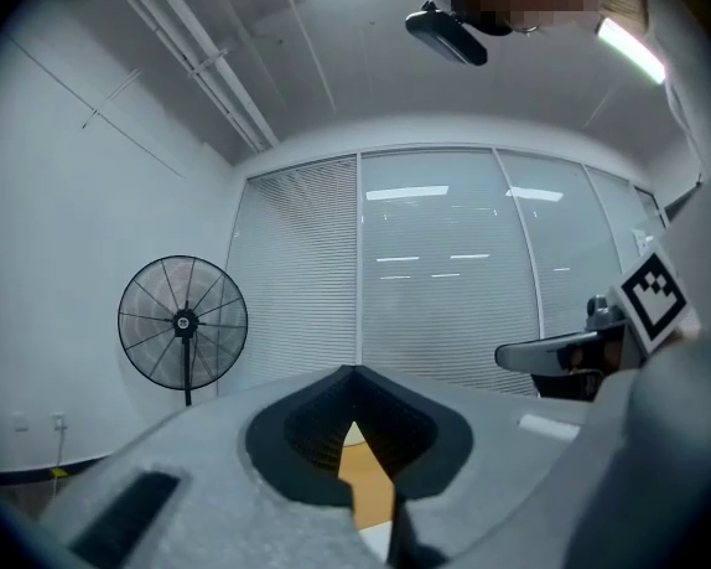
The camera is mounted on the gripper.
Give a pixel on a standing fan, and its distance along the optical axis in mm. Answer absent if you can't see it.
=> (183,324), 852 mm
